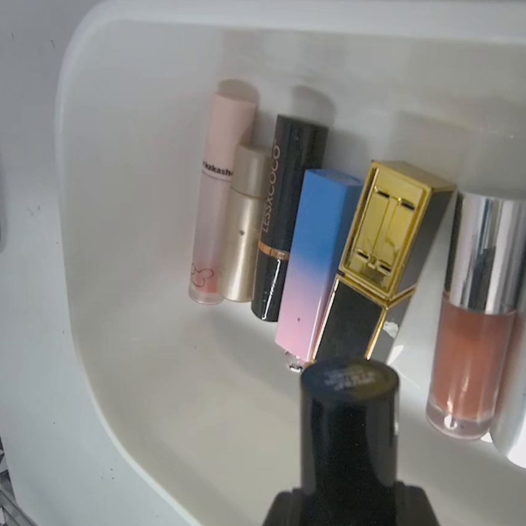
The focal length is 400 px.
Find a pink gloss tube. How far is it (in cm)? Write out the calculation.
Position in the image: (231, 115)
Endpoints: (199, 302), (235, 97)
Apparent size = √((235 - 199)² + (302 - 97)²) = 208 px
True size ≈ 9.3 cm
Depth = focal length · true size / apparent size = 400 · 9.3 / 208 = 17.9 cm
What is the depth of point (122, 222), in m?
0.179
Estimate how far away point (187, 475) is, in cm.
17.1
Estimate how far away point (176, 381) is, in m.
0.203
